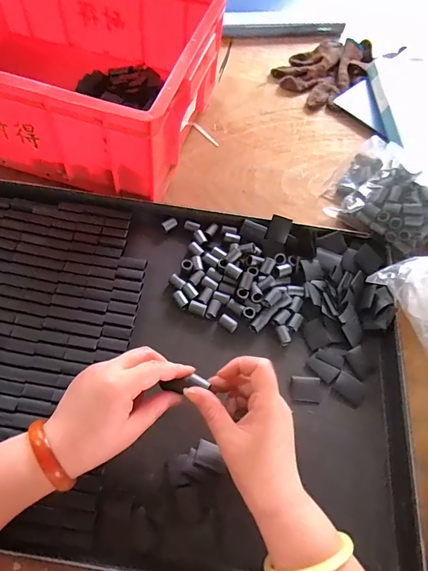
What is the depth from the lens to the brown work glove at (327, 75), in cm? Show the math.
Edges: (287, 92), (368, 40)
Real span parallel to the image plane ≈ 16.8 cm
Span in the image = √((368 − 287)² + (92 − 40)²) = 96 px
Focal length ≈ 380 px
Depth = focal length × real span ÷ span in the image = 380 × 16.8 ÷ 96 = 66.5 cm
